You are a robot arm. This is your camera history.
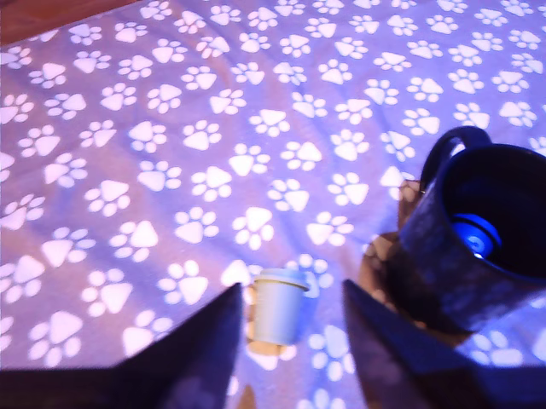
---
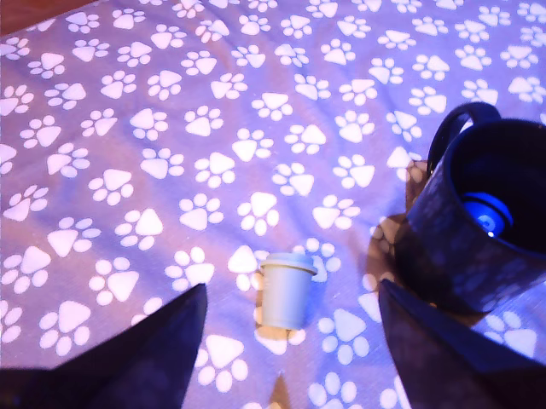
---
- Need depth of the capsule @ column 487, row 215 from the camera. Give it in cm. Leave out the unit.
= 23.3
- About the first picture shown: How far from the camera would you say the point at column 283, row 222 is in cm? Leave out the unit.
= 28.9
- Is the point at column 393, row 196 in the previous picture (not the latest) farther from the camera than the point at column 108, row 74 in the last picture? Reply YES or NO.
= NO
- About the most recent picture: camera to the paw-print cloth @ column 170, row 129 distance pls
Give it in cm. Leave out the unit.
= 32.1
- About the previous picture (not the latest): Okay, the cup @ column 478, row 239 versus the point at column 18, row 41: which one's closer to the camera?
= cup @ column 478, row 239
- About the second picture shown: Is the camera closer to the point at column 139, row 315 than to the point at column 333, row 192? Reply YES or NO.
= YES
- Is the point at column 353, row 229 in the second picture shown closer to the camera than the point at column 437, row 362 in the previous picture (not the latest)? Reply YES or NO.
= NO
